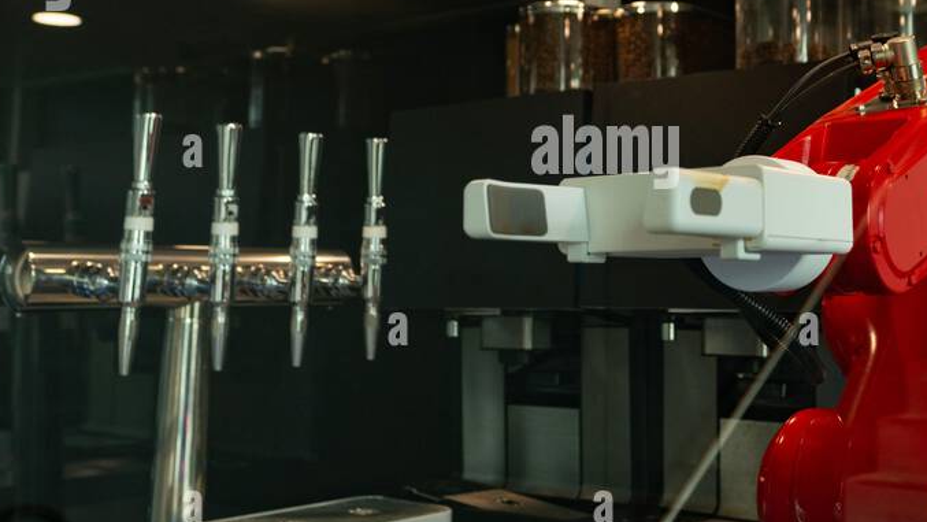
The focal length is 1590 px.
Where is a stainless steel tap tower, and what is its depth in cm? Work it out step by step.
Pixel: (203, 288)
Opposite edges: (118, 351), (381, 170)
Size in pixels = sqrt((381 - 118)^2 + (351 - 170)^2) = 319 px
Real size: about 34.8 cm
Distance from the camera = focal length * real size / size in pixels = 1590 * 34.8 / 319 = 173.5 cm
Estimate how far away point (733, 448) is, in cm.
137.6
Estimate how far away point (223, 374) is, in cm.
177.5
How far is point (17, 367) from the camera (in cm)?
176.8
